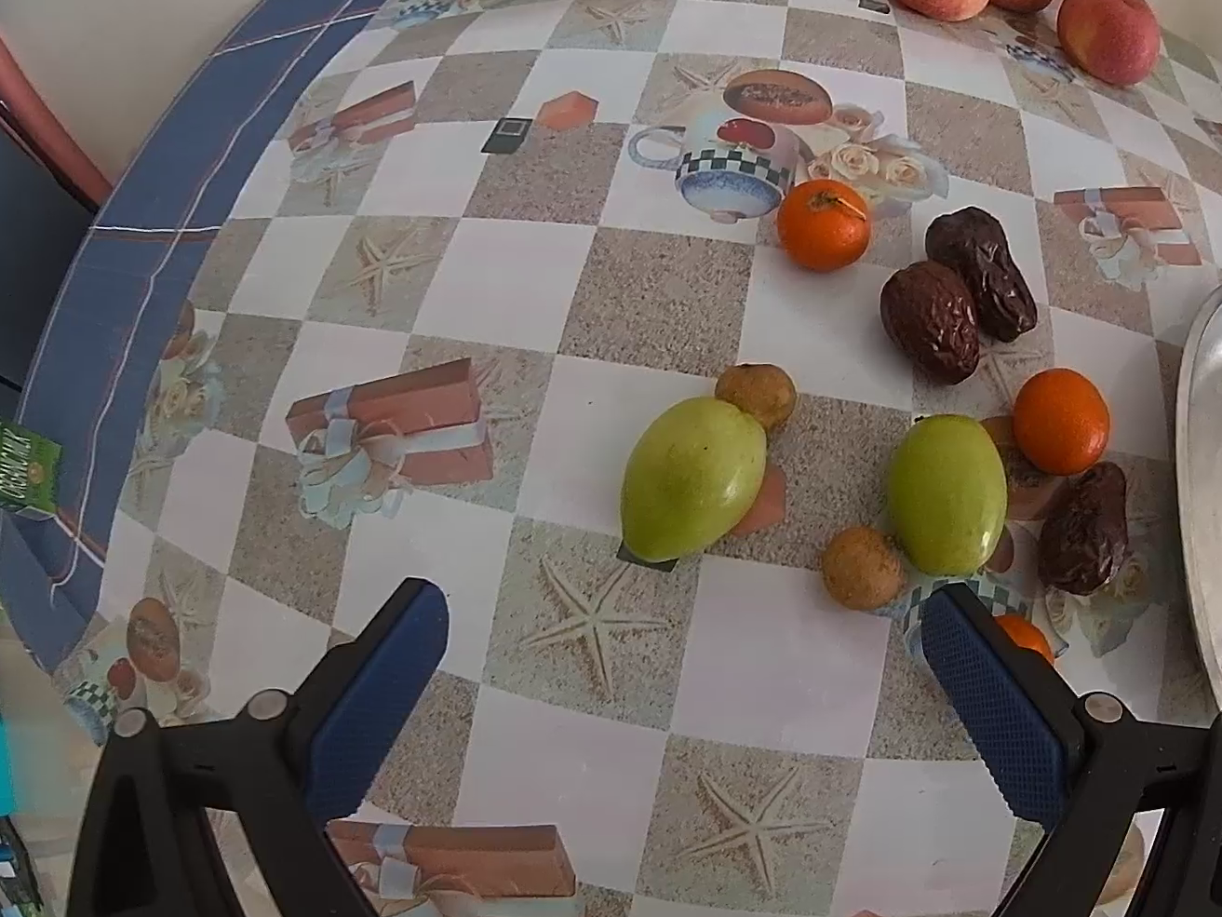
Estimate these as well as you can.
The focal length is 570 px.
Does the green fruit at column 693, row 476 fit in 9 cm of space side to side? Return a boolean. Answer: true
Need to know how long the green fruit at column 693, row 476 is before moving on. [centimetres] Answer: 5.3 cm
